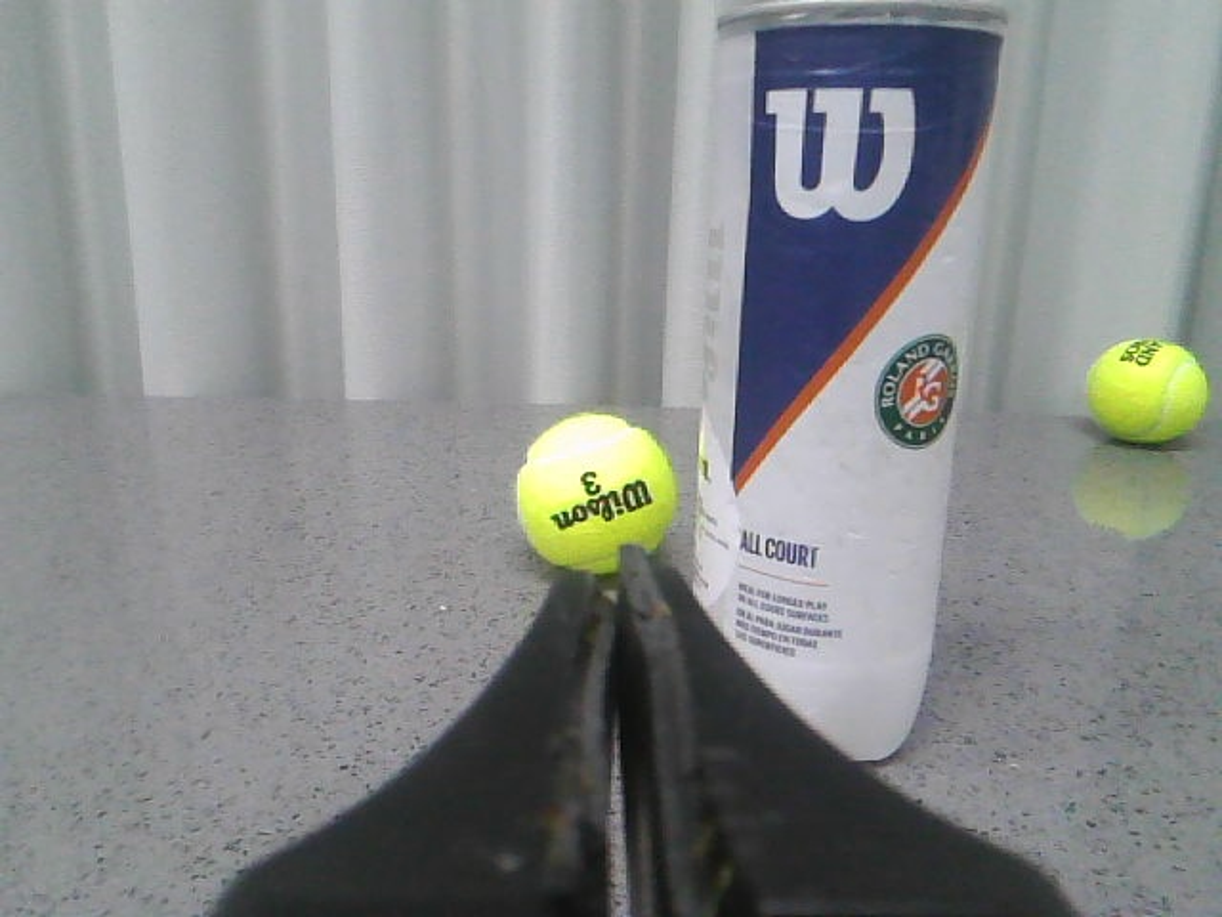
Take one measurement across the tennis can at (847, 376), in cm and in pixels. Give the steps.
Real size ≈ 6.8 cm
Endpoints: (705, 368), (958, 383)
Apparent size = √((958 - 705)² + (383 - 368)²) = 253 px
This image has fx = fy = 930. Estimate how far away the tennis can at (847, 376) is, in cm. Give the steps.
Distance = focal length · real size / apparent size = 930 · 6.8 / 253 = 25.0 cm
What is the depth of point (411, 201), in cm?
66.0
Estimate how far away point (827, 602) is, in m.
0.257
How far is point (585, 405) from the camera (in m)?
0.684
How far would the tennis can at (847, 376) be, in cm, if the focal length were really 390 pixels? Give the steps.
Distance = focal length · real size / apparent size = 390 · 6.8 / 253 = 10.5 cm
